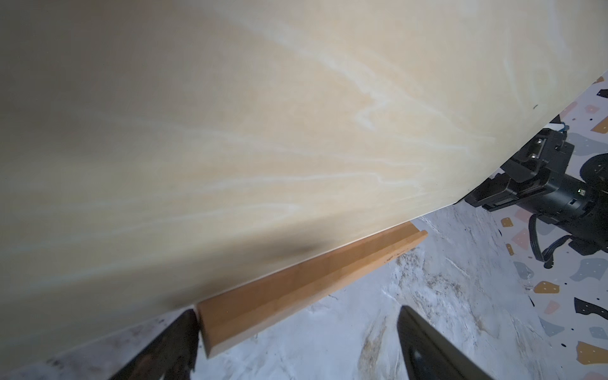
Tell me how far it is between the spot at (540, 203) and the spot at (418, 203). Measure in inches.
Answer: 9.0 inches
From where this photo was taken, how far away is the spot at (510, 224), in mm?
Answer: 509 millimeters
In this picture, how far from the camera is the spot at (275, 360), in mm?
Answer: 142 millimeters
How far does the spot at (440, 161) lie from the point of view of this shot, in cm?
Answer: 12.5 centimeters
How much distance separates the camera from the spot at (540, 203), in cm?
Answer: 26.7 centimeters
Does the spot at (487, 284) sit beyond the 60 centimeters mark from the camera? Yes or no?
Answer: no
